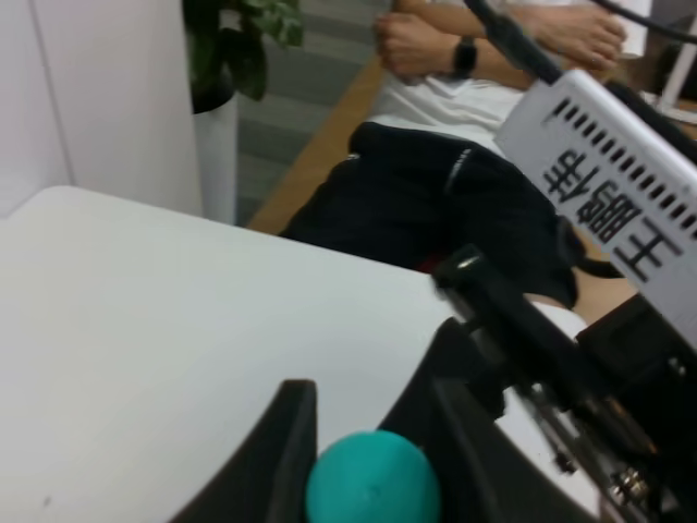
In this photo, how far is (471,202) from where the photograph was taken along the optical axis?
33.98 inches

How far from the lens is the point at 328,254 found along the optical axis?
0.582m

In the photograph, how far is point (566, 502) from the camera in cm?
7.7

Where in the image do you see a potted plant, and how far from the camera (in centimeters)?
[234,44], 100.8 centimeters

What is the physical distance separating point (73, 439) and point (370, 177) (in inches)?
22.17

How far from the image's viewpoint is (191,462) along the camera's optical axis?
1.317ft

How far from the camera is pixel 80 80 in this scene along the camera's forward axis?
60.6 cm

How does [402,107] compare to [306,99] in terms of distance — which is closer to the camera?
[402,107]

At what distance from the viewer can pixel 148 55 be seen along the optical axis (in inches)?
27.54

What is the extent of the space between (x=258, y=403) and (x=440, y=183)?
1.665 feet

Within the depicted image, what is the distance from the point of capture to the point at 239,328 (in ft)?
1.633

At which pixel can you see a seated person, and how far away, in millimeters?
(436, 97), 906 millimeters

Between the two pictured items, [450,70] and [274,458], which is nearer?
[274,458]

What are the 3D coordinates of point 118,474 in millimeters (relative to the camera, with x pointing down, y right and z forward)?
(127, -134, 391)

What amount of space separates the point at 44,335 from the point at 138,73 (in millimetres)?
329

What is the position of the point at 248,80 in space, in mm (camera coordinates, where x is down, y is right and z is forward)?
(-276, -154, 1037)

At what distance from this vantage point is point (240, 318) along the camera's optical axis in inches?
19.89

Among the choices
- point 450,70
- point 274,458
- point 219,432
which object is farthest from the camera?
point 450,70

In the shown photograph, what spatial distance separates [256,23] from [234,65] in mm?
75
